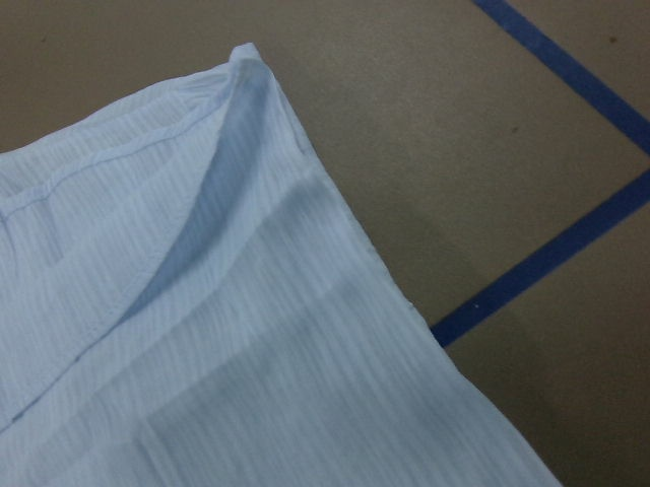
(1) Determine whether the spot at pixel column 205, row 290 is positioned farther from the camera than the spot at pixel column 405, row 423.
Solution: Yep
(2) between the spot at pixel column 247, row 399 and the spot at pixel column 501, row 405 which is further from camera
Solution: The spot at pixel column 247, row 399
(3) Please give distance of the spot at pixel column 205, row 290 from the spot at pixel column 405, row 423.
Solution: 0.115 metres
